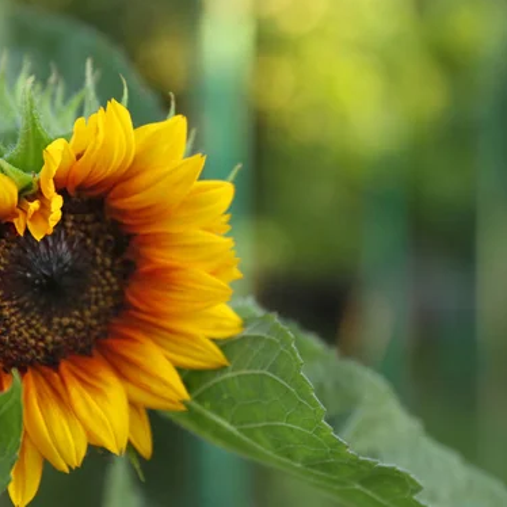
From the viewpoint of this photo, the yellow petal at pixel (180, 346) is 0.56 m away.
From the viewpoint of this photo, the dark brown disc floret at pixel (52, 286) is 0.58 m away.
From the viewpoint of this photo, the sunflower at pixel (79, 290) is 0.59 m away.
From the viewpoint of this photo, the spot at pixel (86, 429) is 0.55 m away.
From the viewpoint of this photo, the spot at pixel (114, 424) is 0.54 m away.
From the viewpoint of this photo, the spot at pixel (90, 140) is 0.53 m away.
